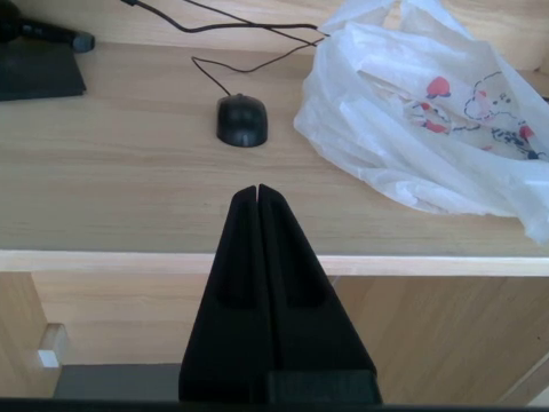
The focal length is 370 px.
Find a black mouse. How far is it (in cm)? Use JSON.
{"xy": [243, 112], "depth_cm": 37.3}
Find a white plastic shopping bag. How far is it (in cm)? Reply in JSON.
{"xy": [422, 115], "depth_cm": 46.3}
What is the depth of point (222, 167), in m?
0.327
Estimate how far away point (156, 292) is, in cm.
100.9
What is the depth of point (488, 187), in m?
0.252
